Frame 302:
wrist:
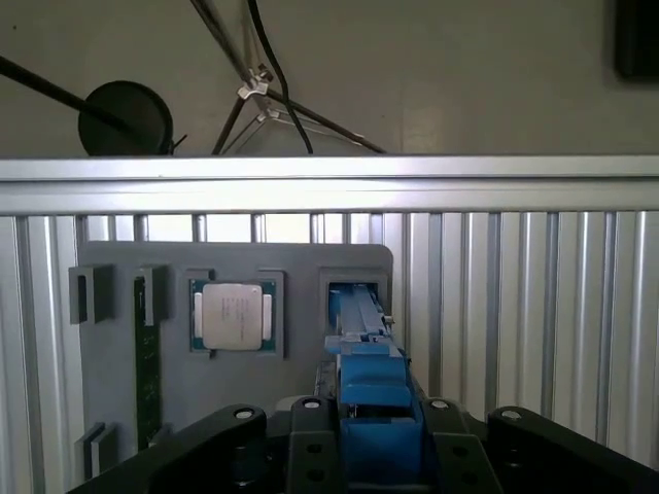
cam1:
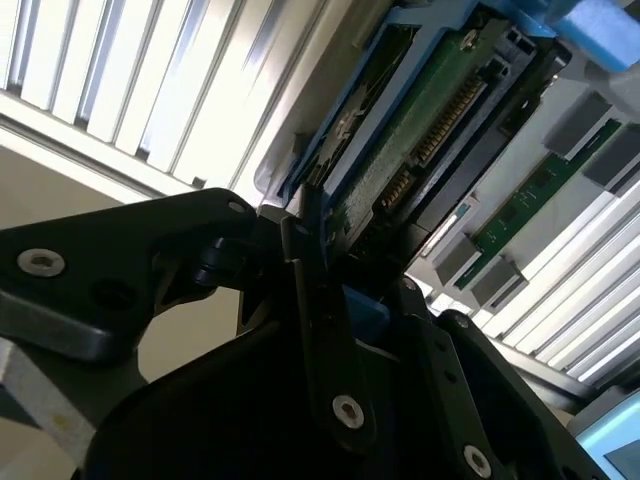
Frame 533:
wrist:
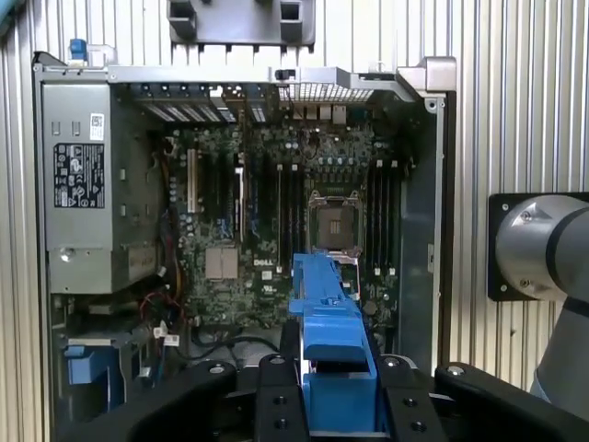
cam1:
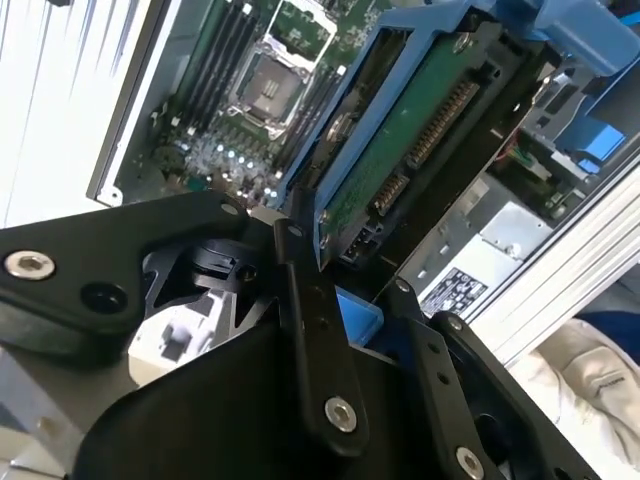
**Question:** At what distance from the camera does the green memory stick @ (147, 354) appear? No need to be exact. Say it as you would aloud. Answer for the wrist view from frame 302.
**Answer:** Twenty-six centimetres

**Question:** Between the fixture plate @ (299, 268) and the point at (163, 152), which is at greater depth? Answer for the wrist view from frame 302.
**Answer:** The point at (163, 152)

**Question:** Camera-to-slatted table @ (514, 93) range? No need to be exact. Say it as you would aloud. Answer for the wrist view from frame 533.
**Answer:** Fifty-three centimetres

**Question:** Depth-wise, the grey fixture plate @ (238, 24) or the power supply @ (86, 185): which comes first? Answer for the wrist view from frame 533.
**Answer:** The power supply

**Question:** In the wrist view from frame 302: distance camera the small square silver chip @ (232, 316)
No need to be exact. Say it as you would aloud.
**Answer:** Twenty-six centimetres

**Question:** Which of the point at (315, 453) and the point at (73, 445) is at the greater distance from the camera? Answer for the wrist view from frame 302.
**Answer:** The point at (73, 445)

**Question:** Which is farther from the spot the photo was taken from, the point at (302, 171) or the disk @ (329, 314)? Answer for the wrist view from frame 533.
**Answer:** The point at (302, 171)

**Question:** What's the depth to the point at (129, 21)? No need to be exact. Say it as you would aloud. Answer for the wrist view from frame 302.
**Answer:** One hundred three centimetres

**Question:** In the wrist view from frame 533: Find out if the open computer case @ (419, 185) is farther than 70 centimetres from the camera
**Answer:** No

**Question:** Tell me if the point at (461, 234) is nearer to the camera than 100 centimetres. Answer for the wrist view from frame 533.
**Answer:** Yes

